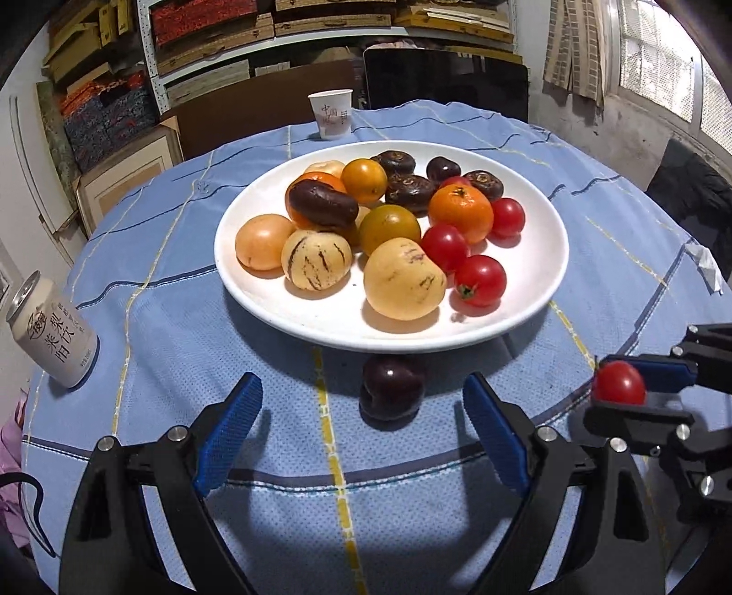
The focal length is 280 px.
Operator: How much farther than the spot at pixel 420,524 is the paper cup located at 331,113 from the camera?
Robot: The depth of the paper cup located at 331,113 exceeds that of the spot at pixel 420,524 by 282 mm.
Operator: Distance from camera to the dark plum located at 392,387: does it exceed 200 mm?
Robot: No.
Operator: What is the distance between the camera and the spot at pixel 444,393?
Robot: The z-distance from the camera to the spot at pixel 444,393 is 130 mm.
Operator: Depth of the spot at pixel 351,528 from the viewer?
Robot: The spot at pixel 351,528 lies at roughly 91 mm from the camera.
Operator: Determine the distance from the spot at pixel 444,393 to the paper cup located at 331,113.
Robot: The vector from the spot at pixel 444,393 to the paper cup located at 331,113 has a length of 428 mm.
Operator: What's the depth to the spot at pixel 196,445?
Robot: The distance from the camera to the spot at pixel 196,445 is 66 mm.
